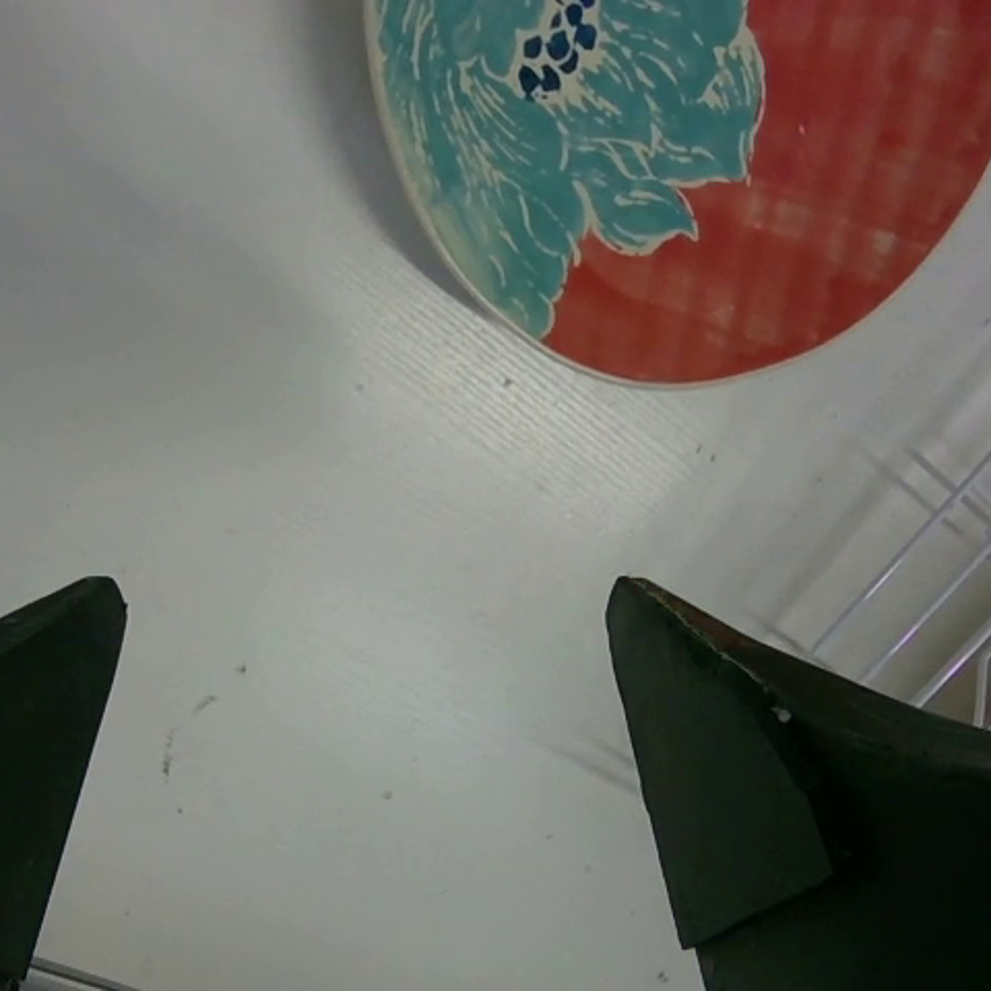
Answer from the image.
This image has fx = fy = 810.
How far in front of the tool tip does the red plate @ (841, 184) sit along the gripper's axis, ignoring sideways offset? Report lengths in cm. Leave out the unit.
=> 16.9
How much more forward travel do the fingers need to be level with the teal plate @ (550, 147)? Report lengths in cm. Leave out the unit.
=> 15.8
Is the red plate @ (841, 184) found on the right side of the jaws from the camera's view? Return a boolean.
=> true
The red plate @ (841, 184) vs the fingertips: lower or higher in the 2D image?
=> higher
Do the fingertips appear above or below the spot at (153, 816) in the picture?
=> above
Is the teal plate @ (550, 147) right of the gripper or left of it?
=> right
